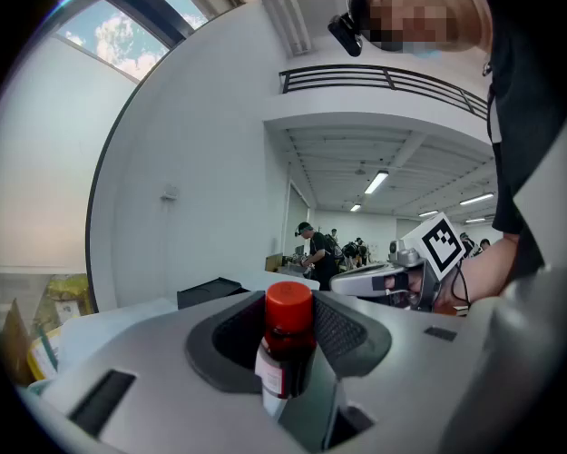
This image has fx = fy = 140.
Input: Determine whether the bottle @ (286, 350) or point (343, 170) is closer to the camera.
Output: The bottle @ (286, 350) sits closer.
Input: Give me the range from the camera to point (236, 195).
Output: Somewhere near 1.17 metres.
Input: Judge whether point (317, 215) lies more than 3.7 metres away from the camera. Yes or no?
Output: yes
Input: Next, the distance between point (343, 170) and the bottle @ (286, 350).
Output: Approximately 3.43 metres.
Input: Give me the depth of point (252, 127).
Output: Close to 1.25 metres.
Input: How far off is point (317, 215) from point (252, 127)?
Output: It comes to 4.21 metres.
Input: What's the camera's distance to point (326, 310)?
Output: Approximately 0.09 metres.
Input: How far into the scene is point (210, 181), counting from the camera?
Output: 0.88 metres or so.
